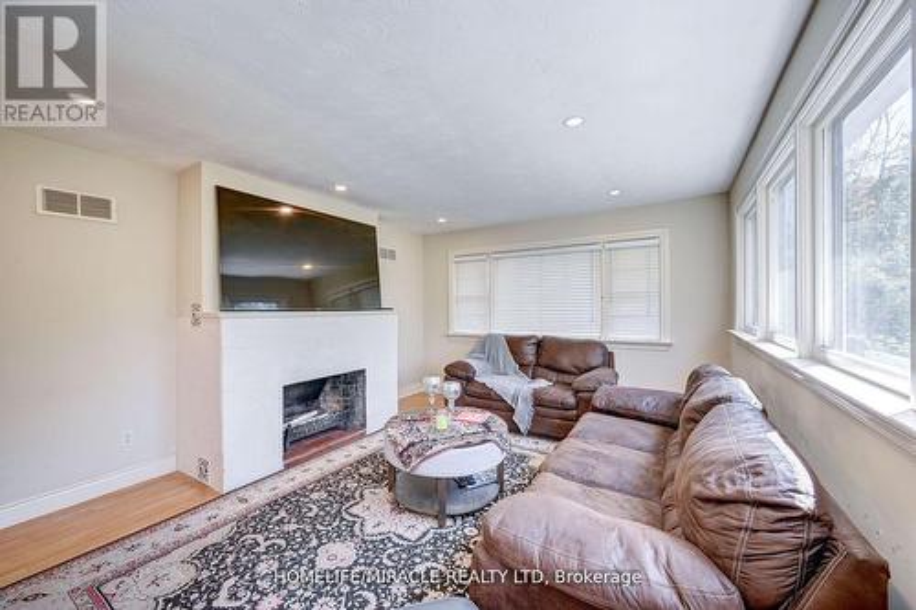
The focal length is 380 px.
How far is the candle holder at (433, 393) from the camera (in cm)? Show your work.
Endpoints: (434, 375), (431, 409)
Physical span ≈ 28.1 cm
Span in the image = √((434 - 431)² + (409 - 375)²) = 34 px
Distance = focal length × physical span / span in the image = 380 × 28.1 / 34 = 314.1 cm
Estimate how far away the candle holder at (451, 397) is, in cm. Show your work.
Endpoints: (451, 380), (451, 410)
Physical span ≈ 23.6 cm
Span in the image = 410 - 380 = 30 px
Distance = focal length × physical span / span in the image = 380 × 23.6 / 30 = 298.9 cm
